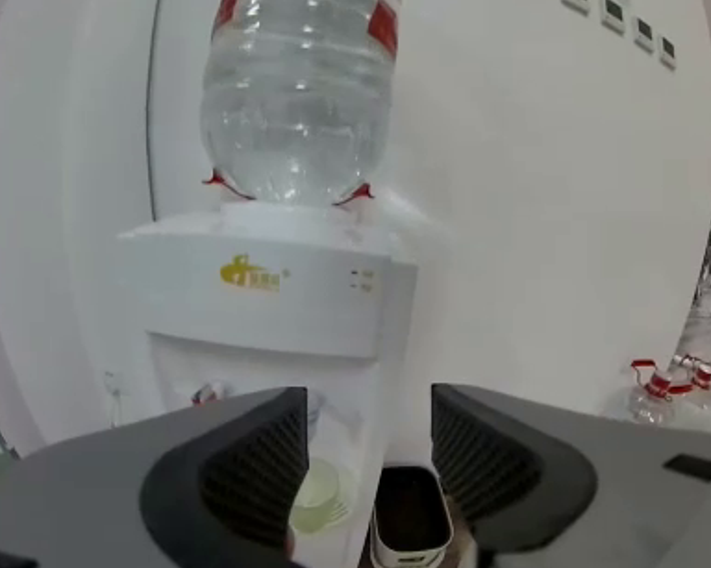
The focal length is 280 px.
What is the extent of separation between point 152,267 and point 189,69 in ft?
1.39

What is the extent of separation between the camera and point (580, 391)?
0.72 metres

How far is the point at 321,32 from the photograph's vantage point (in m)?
0.21

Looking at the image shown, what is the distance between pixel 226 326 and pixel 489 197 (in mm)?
522

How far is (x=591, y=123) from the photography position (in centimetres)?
46.5

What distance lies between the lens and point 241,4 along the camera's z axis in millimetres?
198

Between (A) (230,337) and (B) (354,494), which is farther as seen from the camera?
(B) (354,494)

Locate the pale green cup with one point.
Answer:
(321, 498)

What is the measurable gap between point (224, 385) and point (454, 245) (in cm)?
47.1

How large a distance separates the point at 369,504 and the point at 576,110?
88.0 centimetres

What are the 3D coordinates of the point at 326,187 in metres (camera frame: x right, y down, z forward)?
(-0.036, -0.117, 0.326)

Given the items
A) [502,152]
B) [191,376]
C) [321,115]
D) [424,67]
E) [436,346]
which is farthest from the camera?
[436,346]

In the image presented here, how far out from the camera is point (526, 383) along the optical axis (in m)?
0.68

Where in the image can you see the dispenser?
(269,308)

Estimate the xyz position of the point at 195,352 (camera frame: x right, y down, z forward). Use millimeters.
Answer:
(-183, 82, 300)

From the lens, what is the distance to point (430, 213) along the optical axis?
0.52m

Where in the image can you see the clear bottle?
(300,49)

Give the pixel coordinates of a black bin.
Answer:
[411, 520]

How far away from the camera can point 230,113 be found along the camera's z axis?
0.829ft

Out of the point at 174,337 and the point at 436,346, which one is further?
the point at 436,346

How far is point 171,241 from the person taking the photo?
236mm
